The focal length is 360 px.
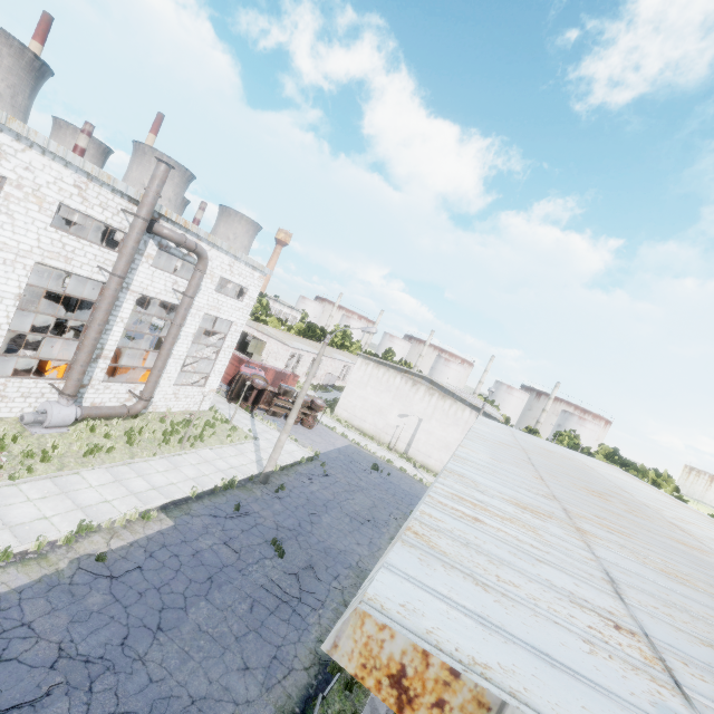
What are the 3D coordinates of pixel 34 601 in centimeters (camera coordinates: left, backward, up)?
(816, -902, -618)

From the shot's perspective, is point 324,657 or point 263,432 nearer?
point 324,657

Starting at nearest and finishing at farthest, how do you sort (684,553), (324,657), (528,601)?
1. (528,601)
2. (684,553)
3. (324,657)

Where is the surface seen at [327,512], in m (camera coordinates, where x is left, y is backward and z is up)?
(1.64, -19.75, -8.61)

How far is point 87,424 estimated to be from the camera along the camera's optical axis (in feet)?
56.9

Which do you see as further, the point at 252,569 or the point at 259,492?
the point at 259,492

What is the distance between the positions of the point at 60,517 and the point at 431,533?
14342mm

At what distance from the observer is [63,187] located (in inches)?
549

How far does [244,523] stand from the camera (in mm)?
15672

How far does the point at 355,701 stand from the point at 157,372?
17188 mm

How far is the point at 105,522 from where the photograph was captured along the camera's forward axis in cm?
1216

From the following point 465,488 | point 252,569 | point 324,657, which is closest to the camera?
point 465,488

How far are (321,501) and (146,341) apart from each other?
27860 mm

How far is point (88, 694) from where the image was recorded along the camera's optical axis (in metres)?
7.74

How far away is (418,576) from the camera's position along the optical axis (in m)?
2.08

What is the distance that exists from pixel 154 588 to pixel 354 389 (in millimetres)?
31056

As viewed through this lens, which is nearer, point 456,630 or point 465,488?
point 456,630

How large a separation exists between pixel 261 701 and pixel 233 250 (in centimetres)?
2087

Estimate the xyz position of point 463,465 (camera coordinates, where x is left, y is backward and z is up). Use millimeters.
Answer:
(-1657, -5551, -1691)

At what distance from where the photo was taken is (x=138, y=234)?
15.9 metres

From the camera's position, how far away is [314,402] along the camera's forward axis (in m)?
32.5

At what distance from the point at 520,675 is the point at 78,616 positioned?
1210 centimetres

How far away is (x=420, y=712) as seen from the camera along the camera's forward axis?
152cm
